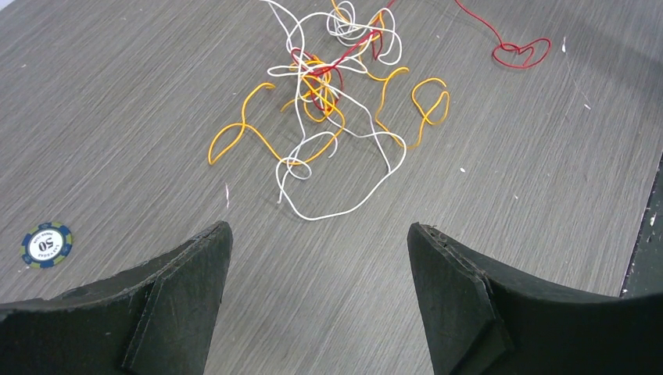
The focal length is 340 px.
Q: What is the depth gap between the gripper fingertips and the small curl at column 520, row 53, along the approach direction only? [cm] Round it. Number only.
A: 31
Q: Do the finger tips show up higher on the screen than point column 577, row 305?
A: yes
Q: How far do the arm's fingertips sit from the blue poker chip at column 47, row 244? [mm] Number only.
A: 287
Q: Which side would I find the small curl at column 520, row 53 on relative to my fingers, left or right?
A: right
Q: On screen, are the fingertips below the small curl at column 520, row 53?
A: yes
